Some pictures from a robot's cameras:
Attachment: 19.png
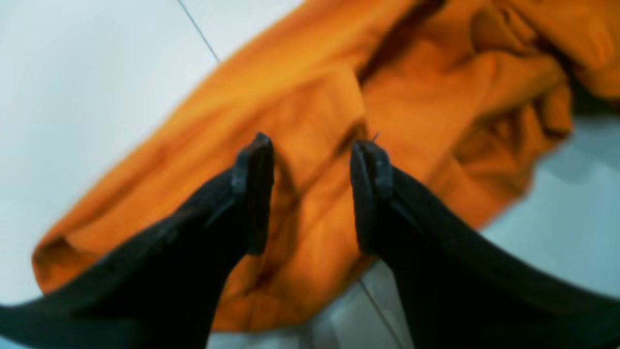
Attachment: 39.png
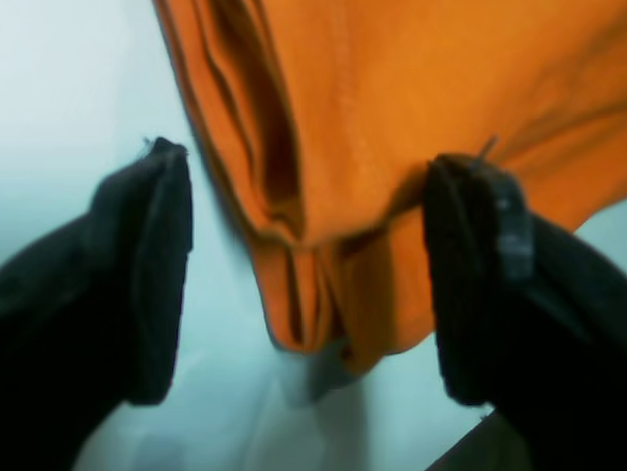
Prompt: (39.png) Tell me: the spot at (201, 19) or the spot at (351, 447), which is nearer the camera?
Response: The spot at (201, 19).

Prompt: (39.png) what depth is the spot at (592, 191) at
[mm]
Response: ~188 mm.

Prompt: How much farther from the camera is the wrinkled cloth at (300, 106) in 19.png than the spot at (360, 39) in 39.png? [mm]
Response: 24 mm.

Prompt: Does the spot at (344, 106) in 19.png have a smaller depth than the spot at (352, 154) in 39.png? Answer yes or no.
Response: No.

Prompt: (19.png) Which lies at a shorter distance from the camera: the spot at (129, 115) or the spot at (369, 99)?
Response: The spot at (369, 99).

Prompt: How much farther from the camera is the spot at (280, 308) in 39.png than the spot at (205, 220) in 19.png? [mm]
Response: 81 mm.

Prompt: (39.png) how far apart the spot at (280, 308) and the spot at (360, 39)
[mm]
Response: ~72 mm.

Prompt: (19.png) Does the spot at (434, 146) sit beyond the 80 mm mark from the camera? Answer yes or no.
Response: Yes.

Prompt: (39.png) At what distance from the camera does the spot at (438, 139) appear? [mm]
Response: ~127 mm.

